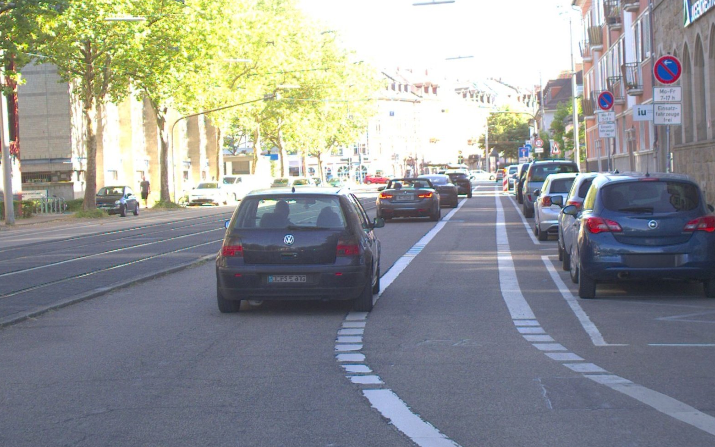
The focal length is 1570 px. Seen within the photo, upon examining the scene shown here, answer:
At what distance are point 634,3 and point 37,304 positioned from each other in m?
51.9

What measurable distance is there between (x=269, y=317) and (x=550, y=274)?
7494 mm

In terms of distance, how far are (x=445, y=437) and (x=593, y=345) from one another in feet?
16.3

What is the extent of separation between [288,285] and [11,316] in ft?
9.41

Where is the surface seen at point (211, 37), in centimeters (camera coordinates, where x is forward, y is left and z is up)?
(7090, 659, 835)

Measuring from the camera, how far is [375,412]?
1015cm

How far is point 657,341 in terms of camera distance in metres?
14.0

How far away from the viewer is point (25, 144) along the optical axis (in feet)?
249

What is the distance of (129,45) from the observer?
212 ft

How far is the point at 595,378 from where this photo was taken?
11.6 m

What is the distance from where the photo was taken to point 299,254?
53.1 ft

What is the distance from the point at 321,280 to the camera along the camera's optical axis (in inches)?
627

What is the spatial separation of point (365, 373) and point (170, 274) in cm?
1161

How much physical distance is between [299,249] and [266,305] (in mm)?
756

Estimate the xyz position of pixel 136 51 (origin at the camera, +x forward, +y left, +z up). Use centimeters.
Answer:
(7618, 1074, 834)

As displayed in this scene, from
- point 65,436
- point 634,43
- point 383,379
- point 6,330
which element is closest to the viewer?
point 65,436

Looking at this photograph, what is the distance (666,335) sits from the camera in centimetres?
1447

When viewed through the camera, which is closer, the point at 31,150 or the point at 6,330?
the point at 6,330

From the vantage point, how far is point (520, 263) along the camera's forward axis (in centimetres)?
2510

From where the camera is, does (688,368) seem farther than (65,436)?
Yes

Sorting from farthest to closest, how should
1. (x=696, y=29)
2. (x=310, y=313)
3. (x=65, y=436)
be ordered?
1. (x=696, y=29)
2. (x=310, y=313)
3. (x=65, y=436)

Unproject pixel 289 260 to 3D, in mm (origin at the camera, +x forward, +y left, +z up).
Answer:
(16208, 696, -375)

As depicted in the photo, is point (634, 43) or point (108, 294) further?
point (634, 43)
